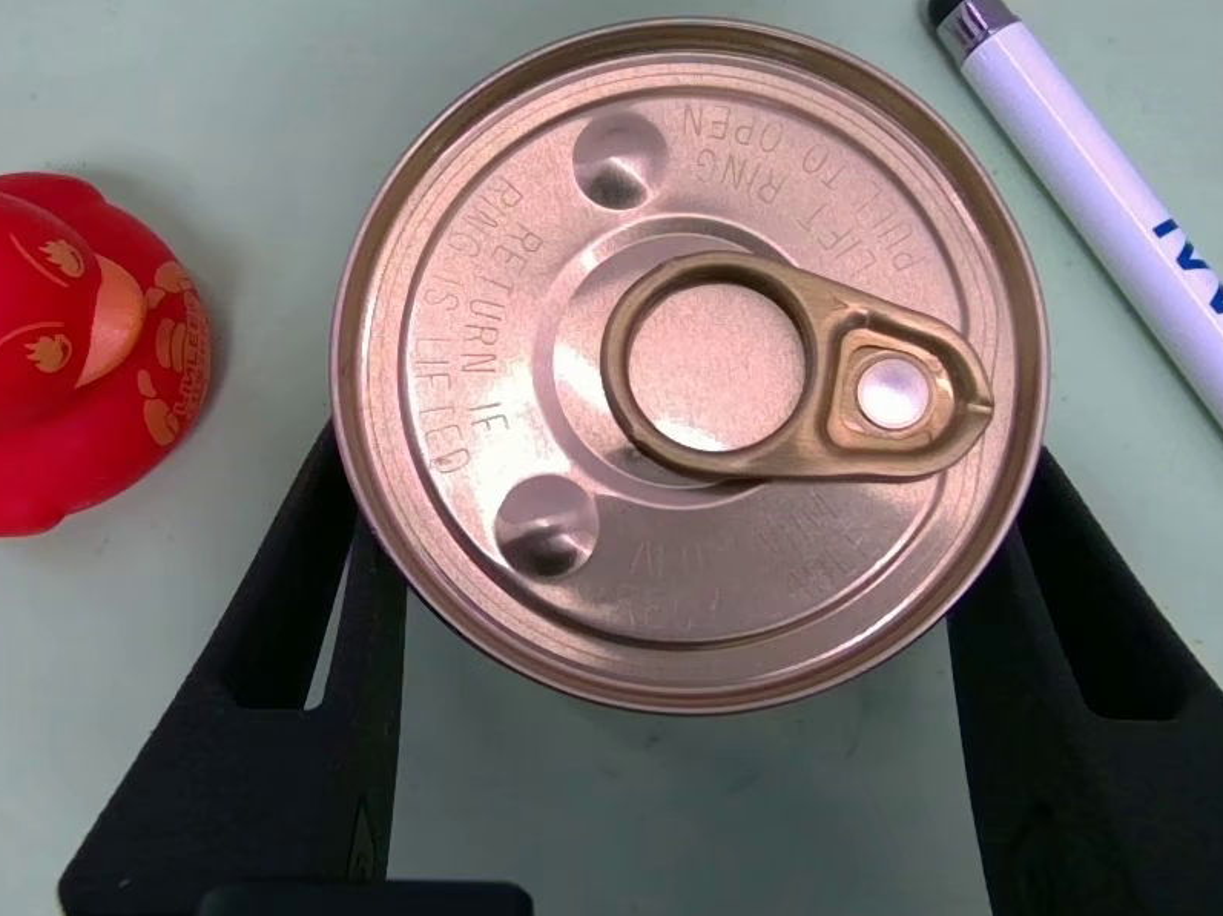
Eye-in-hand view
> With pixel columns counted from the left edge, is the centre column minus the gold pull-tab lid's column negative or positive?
negative
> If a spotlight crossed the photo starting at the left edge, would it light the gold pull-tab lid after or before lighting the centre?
after
